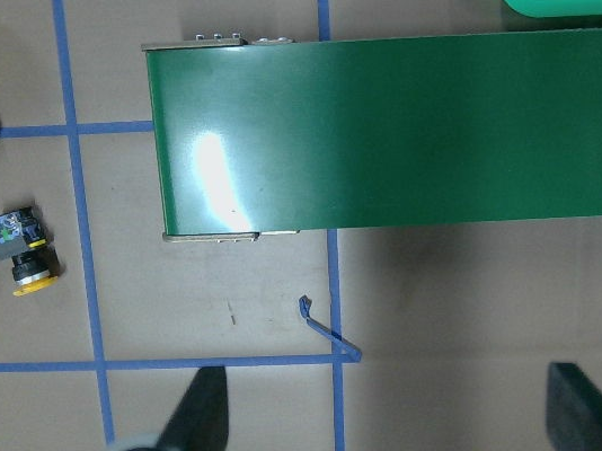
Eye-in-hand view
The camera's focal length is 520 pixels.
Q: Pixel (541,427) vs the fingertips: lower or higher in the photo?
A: lower
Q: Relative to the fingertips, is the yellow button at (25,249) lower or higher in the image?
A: higher
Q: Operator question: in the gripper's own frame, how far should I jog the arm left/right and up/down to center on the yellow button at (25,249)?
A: 31.0 cm left, 3.8 cm down
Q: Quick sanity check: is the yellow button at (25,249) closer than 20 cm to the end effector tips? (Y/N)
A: N
